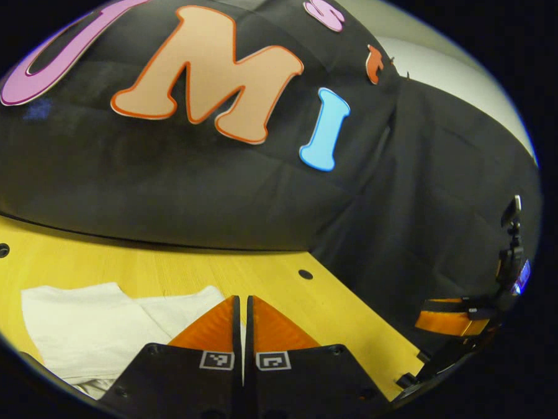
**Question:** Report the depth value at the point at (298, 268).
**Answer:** 0.624 meters

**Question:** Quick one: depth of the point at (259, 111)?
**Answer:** 0.360 meters

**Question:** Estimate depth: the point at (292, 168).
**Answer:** 0.492 meters

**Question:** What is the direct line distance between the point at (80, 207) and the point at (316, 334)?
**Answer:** 0.588 meters

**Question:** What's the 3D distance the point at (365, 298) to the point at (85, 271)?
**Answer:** 0.945 meters

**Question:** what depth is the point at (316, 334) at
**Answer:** 0.358 meters

